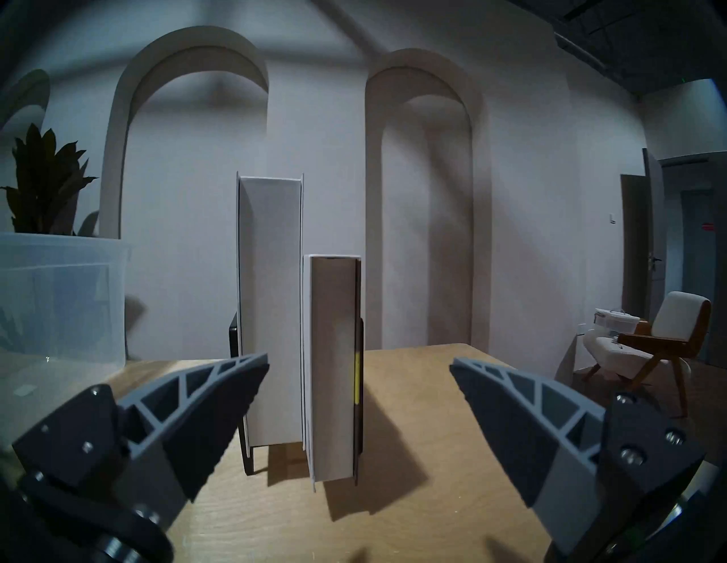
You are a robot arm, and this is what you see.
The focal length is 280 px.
**depth from camera for the surface at column 108, row 172
(in centimeters)**
The surface at column 108, row 172 sits about 111.8 centimeters away.

**depth from camera for the surface at column 503, row 50
(in centimeters)**
The surface at column 503, row 50 sits about 157.4 centimeters away.

**depth from camera for the surface at column 293, row 242
(in centimeters)**
The surface at column 293, row 242 sits about 20.7 centimeters away.

**depth from camera for the surface at column 113, row 286
(in centimeters)**
The surface at column 113, row 286 sits about 41.1 centimeters away.

**depth from camera for the surface at column 361, row 251
(in centimeters)**
The surface at column 361, row 251 sits about 141.7 centimeters away.

**depth from camera for the surface at column 252, row 441
(in centimeters)**
The surface at column 252, row 441 sits about 21.3 centimeters away.

**Depth estimate for the surface at column 282, row 92, please. (in centimeters)**
126.6 centimeters from the camera.

